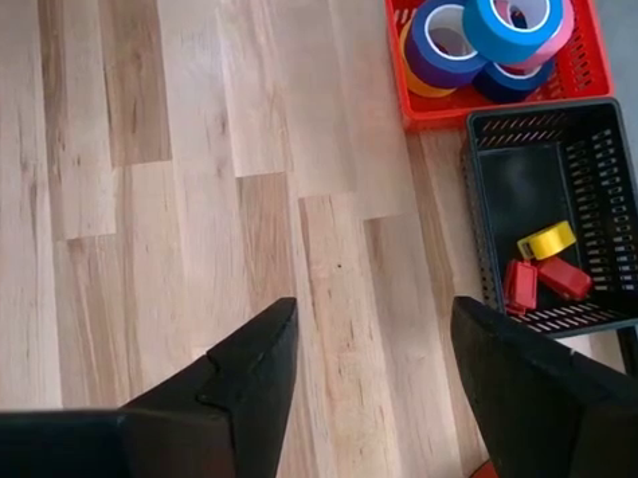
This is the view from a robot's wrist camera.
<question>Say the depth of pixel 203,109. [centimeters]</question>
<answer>33.4</answer>
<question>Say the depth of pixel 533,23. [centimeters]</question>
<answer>28.1</answer>
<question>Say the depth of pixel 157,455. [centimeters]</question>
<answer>4.0</answer>
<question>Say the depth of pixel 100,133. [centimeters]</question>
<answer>32.7</answer>
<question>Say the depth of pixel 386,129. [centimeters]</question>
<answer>33.9</answer>
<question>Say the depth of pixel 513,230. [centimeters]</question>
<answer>32.7</answer>
